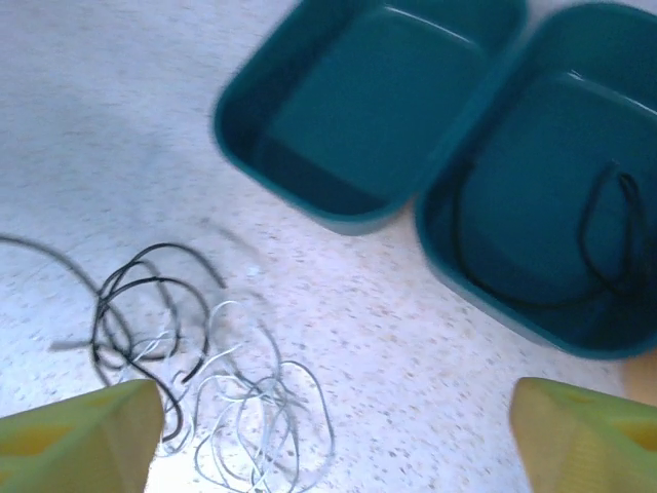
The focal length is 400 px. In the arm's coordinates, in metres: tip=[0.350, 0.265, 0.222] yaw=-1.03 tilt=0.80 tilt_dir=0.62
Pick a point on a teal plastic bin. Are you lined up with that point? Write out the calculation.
Teal plastic bin: at (371, 105)
Where the gripper would land if lowered straight down: (359, 394)
Gap right in the image ≈ 0.018 m
Gap up in the image ≈ 0.241 m
Image right, in the arm's axes = (cos(yaw), sin(yaw)) = (cos(-1.03), sin(-1.03)) = (0.515, -0.857)
Image up, in the arm's axes = (-sin(yaw), cos(yaw)) = (0.857, 0.515)
Move = gap right · image right + gap up · image up = 0.018 · (0.515, -0.857) + 0.241 · (0.857, 0.515) = (0.216, 0.109) m
New position = tip + move = (0.350, 0.265) + (0.216, 0.109) = (0.566, 0.374) m
Length of the move = √(0.216² + 0.109²) = 0.242 m
Lined up (within 0.02 m)? 0.242 ≥ 0.02, so no
